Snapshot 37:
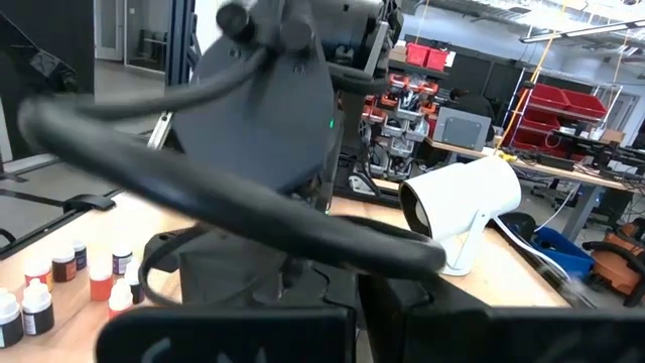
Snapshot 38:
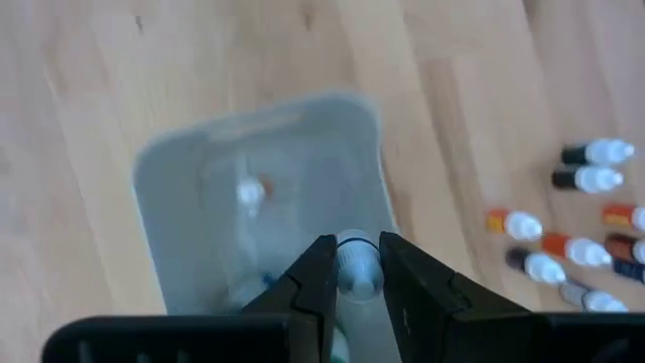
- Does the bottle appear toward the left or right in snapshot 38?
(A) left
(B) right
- (B) right
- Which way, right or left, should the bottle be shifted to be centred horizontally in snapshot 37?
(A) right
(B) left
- (A) right
